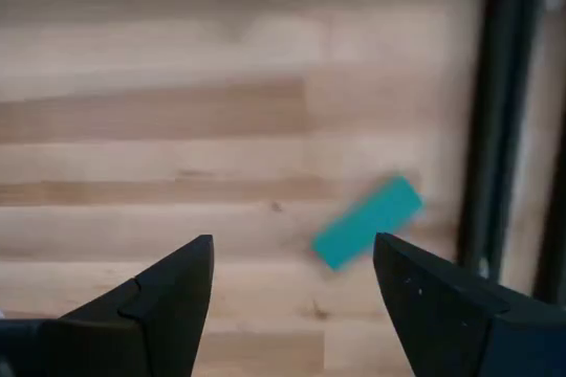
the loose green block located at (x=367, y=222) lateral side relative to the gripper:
Right
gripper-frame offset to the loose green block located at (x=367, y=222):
6.0 cm to the right, then 4.8 cm down, then 11.6 cm forward
